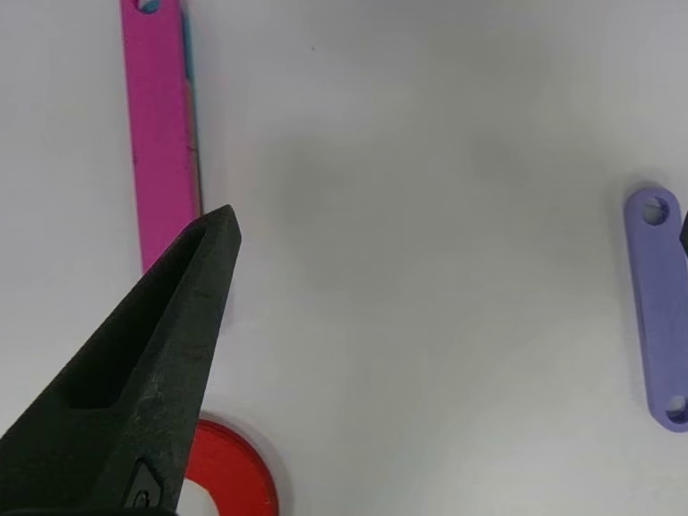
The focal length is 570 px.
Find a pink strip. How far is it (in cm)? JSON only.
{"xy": [162, 117], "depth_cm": 19.6}
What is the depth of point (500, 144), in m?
0.208
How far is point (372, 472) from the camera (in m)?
0.212
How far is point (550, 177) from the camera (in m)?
0.208
